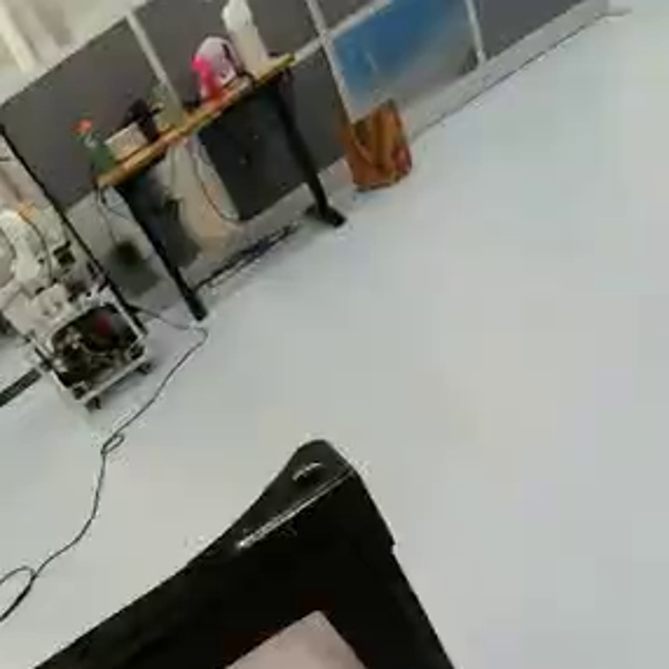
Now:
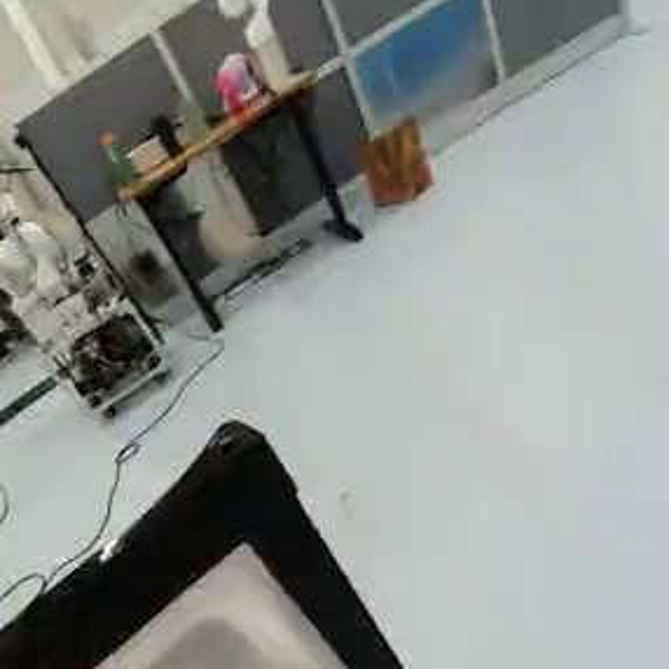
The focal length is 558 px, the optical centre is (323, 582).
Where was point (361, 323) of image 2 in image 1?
[345, 309]
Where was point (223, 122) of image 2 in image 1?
[201, 107]
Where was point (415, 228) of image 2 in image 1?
[397, 210]
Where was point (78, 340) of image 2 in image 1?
[60, 330]
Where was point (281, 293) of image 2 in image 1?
[264, 279]
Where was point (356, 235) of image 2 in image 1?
[338, 219]
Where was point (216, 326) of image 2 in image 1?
[199, 314]
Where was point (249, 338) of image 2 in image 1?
[233, 325]
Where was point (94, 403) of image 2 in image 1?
[78, 394]
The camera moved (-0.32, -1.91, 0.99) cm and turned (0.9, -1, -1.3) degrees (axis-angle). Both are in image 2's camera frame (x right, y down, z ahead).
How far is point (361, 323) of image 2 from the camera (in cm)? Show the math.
Same point in image 1: (345, 309)
Lens distortion: small
Corrected for the turn = (345, 309) rotated by (-0.9, 1, 1.3) degrees = (361, 320)
Parallax in y = 320 - 323 = -3 px, too small to triangulate
Estimated depth ~ 233.3 cm
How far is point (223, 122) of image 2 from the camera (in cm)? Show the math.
Same point in image 1: (201, 107)
Lens distortion: too large to triangulate
Estimated depth ~ 272.1 cm
